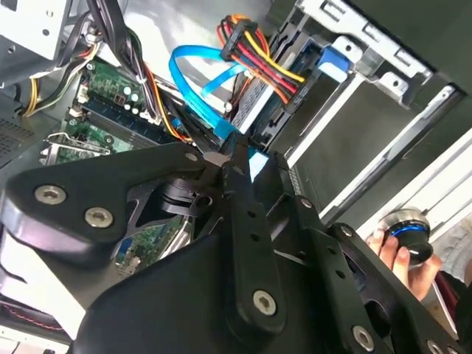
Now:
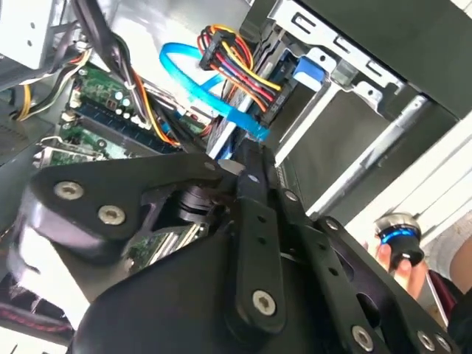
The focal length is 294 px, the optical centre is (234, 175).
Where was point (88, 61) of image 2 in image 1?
[96, 55]
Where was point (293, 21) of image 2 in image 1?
[322, 8]
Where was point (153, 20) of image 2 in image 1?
[164, 14]
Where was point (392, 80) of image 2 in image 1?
[421, 70]
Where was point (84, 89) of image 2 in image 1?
[92, 84]
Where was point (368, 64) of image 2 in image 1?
[396, 53]
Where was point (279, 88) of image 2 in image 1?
[303, 80]
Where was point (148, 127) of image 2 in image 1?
[157, 123]
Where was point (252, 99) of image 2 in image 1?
[273, 91]
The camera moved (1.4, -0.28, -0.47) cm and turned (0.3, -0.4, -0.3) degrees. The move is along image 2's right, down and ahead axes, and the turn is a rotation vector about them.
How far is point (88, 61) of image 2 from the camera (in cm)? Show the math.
Match in image 1: (96, 55)
Lens distortion: small
Without the rotation = (96, 55) rotated by (-0.3, 0.4, 0.3) degrees = (99, 56)
Disparity in x = 99 − 88 = 11 px
Pixels from centre = 99 − 234 = -135 px
Depth = (focal length × move right − pixels from centre × move ahead) ÷ disparity = (294 × 1.4 − (-135) × (-0.47)) ÷ 11 = (411.6 − 63.45) ÷ 11 = 348.15 ÷ 11 = 31.6 cm
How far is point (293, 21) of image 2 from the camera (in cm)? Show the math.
Match in image 1: (322, 8)
Lens distortion: small
Without the rotation = (322, 8) rotated by (-0.3, 0.4, 0.3) degrees = (325, 10)
Disparity in x = 325 − 293 = 32 px
Pixels from centre = 325 − 234 = 91 px
Depth = (focal length × move right − pixels from centre × move ahead) ÷ disparity = (294 × 1.4 − 91 × (-0.47)) ÷ 32 = (411.6 − (-42.77)) ÷ 32 = 454.37 ÷ 32 = 14.2 cm
